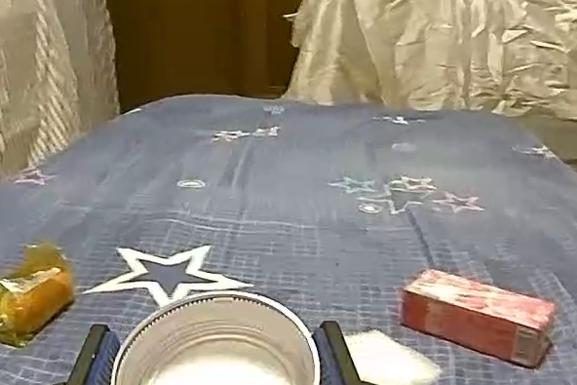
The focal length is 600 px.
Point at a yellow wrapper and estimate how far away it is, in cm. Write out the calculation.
Location: (29, 292)
Edges: (10, 271), (47, 324)
Size in the image = √((47 − 10)² + (324 − 271)²) = 65 px
Real size ≈ 5.4 cm
Distance from the camera = focal length × real size / size in the image = 600 × 5.4 / 65 = 49.8 cm
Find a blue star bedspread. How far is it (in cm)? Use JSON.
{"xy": [312, 185], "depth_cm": 81.1}
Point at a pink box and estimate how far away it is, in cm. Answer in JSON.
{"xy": [477, 314], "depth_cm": 42.9}
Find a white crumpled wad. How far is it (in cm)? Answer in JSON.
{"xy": [390, 356], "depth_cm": 38.9}
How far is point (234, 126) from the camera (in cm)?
113.8
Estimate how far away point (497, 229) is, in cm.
65.9
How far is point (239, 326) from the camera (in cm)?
12.2
